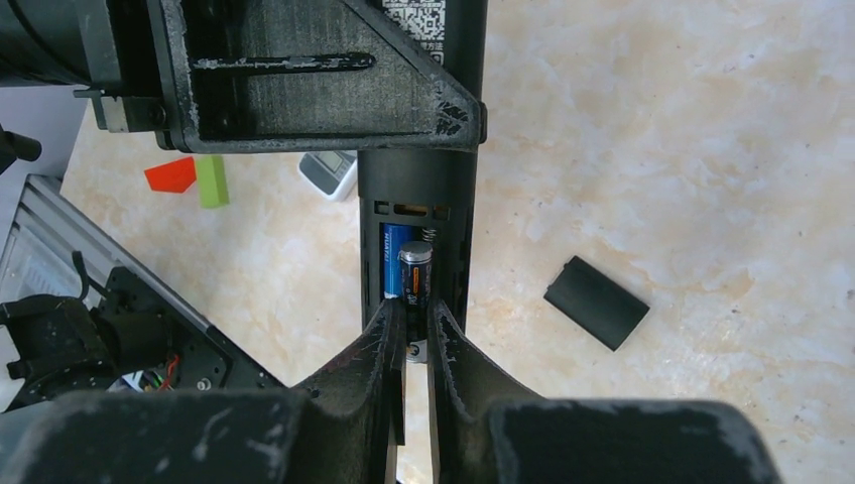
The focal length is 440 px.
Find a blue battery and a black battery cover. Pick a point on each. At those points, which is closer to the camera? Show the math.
Blue battery: at (390, 265), depth ≈ 14.7 cm
Black battery cover: at (596, 303), depth ≈ 30.8 cm
Comparison: 14.7 < 30.8
Closer: blue battery
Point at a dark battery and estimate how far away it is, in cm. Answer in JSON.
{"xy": [415, 270], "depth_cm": 13.7}
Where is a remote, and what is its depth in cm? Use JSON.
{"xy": [416, 187], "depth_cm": 13.8}
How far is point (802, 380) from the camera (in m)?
0.27
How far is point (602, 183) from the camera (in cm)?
31.1
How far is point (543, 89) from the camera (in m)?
0.33
